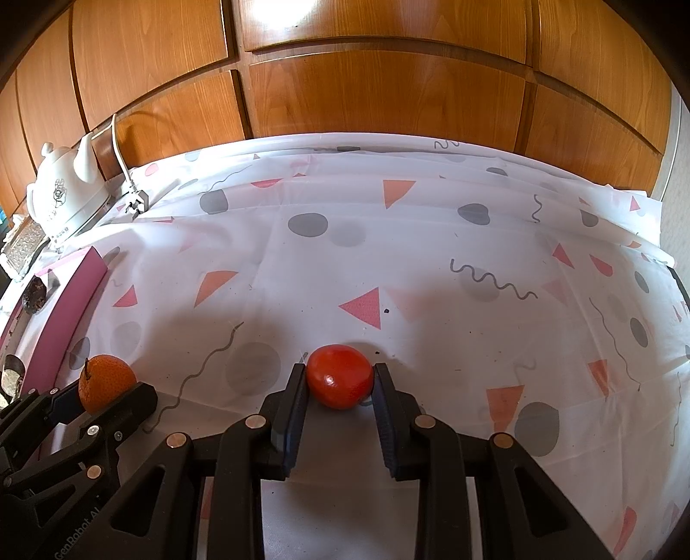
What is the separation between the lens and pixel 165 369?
0.126m

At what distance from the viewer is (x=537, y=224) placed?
0.188m

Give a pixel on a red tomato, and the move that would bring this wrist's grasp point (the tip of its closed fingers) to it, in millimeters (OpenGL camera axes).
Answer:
(340,376), offset (-1, 5, 23)

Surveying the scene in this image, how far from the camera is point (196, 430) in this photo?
0.104 m

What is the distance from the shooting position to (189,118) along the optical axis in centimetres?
28.4

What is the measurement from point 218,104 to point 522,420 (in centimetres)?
46.2

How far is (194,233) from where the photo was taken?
20.7 cm

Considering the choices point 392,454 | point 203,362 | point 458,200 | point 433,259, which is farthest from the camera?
point 458,200

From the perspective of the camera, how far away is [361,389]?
4.19 inches

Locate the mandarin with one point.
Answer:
(106, 381)

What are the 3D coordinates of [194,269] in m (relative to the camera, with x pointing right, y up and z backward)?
(-0.109, 0.024, -0.179)

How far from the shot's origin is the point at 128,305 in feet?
0.516

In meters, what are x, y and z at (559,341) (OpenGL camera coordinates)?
(0.139, -0.026, -0.124)

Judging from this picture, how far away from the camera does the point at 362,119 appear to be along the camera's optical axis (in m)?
0.284

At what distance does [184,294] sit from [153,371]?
60 millimetres

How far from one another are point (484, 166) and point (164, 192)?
1.415 ft

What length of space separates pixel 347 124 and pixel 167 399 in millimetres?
352

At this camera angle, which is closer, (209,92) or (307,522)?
(307,522)

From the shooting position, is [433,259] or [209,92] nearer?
[433,259]
